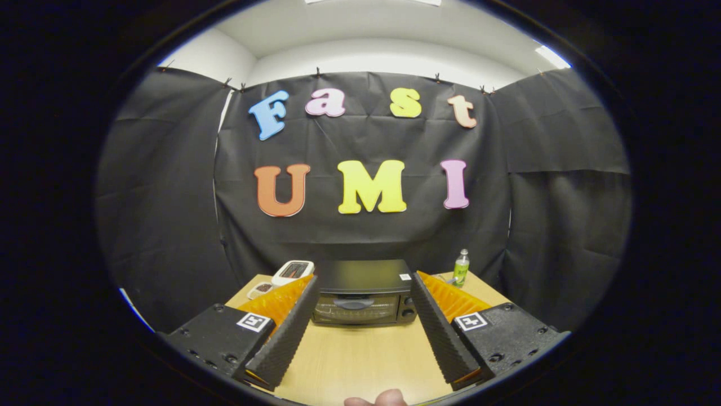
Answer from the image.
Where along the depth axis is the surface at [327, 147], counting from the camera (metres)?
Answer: I'd say 0.895 metres.
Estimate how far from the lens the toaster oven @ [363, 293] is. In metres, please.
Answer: I'd say 0.422 metres.
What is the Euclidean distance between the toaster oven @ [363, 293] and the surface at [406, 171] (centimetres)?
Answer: About 73.3 centimetres.
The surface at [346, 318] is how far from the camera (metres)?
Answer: Close to 0.439 metres.
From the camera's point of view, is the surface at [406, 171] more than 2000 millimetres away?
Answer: no
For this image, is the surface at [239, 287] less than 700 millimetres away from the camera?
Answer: no
